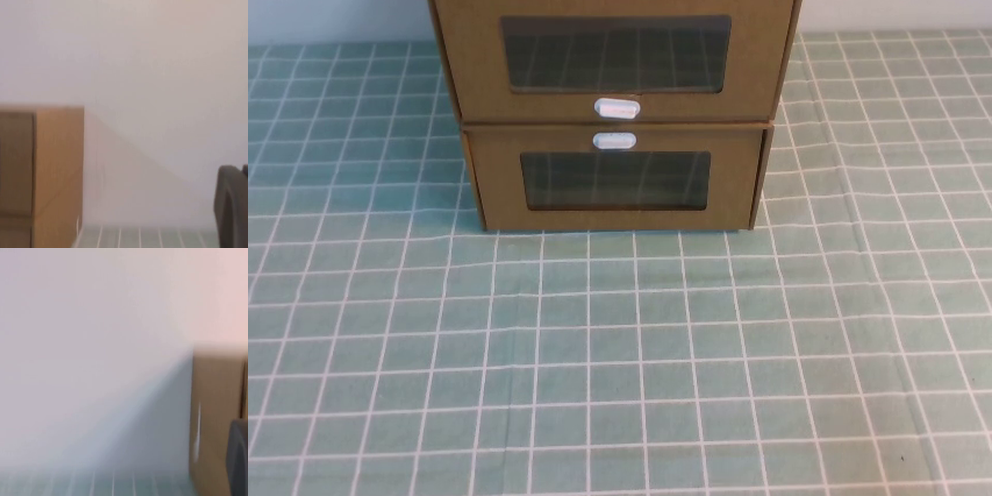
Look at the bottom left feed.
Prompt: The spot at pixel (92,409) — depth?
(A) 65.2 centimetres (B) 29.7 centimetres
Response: A

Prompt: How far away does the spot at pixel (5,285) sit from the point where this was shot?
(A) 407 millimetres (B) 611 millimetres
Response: B

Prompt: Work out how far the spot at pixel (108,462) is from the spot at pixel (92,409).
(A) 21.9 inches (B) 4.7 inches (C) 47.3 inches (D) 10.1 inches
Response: B

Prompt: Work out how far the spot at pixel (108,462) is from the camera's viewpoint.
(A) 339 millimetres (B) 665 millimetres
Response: B

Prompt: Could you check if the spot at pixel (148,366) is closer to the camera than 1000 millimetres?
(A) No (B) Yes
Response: B

